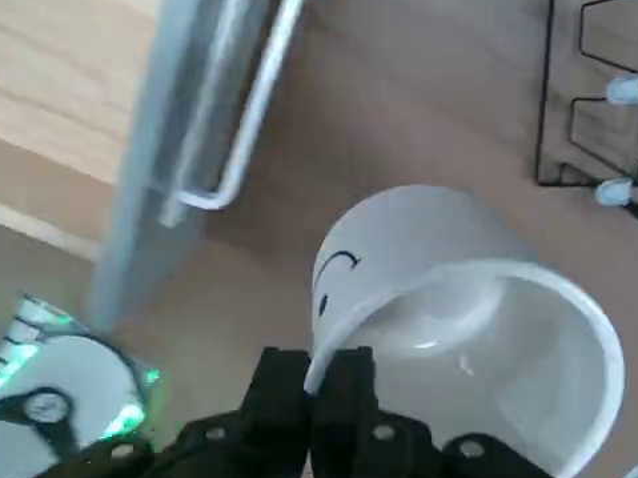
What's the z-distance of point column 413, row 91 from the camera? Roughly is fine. around 20 inches
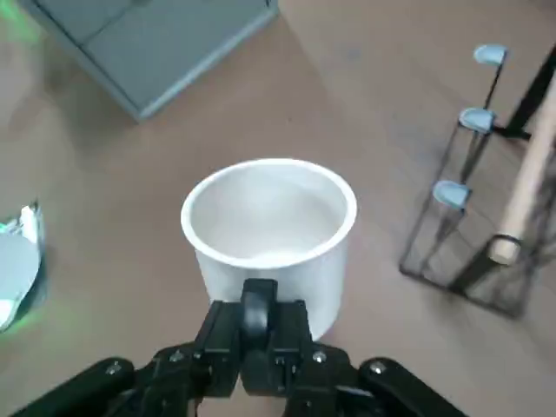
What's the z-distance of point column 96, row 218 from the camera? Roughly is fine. around 22 inches
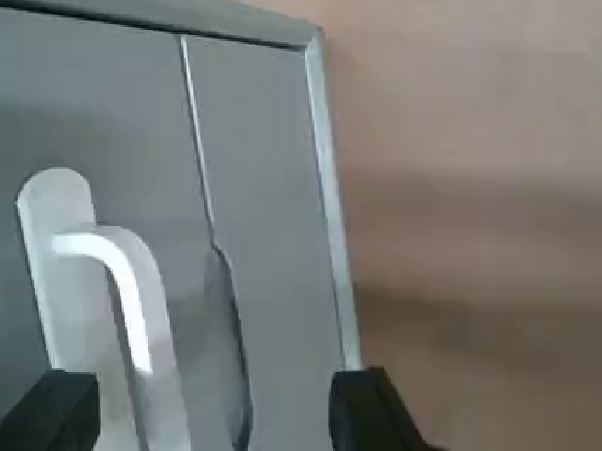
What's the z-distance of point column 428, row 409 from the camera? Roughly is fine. around 16 inches
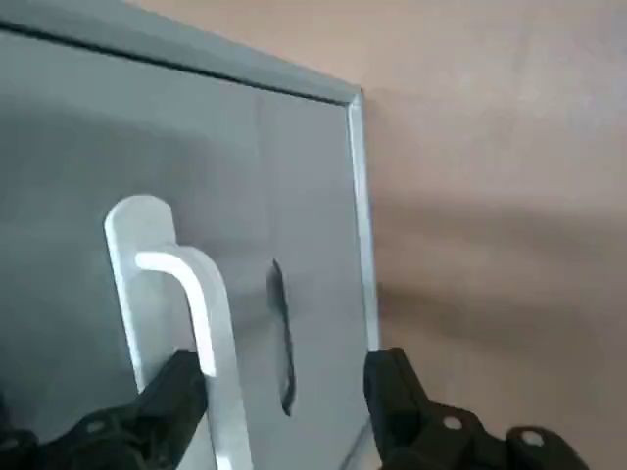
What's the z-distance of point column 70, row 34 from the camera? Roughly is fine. around 5 inches
